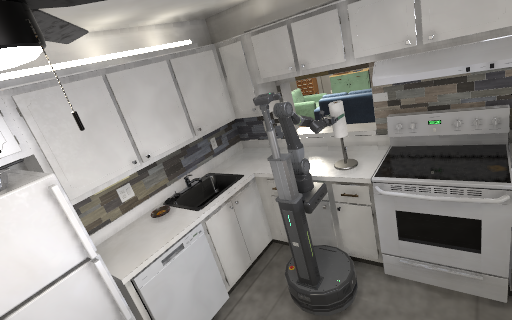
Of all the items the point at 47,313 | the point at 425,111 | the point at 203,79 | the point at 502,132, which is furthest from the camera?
the point at 203,79

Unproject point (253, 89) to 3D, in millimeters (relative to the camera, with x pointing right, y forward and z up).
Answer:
(-23, 2689, 660)

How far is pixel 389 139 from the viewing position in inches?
97.27

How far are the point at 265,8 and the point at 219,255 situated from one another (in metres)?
2.222

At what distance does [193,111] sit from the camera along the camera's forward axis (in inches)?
99.50

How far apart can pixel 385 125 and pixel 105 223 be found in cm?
243.4

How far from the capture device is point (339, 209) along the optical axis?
230.6 cm

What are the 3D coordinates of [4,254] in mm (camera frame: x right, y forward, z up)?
(-1027, 1174, -386)

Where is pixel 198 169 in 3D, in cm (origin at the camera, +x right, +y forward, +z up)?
(-59.6, 297.7, -9.8)

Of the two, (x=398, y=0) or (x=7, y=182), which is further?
(x=398, y=0)

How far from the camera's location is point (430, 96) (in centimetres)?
217.4

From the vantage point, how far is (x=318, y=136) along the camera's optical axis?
2.852 metres

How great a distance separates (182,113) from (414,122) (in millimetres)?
1867

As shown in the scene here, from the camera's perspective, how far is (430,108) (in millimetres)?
2208

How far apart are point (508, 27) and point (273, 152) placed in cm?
145.1

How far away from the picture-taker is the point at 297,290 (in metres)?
2.155

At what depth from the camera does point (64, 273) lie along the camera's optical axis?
137.9 cm

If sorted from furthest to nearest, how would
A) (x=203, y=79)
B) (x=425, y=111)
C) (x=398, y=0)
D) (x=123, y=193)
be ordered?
(x=203, y=79) > (x=123, y=193) > (x=425, y=111) > (x=398, y=0)

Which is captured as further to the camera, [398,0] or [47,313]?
[398,0]

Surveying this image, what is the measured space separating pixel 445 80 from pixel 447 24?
1.676 feet

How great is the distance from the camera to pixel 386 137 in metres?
2.478

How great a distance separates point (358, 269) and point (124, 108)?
2301mm

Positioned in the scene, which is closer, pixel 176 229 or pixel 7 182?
pixel 7 182
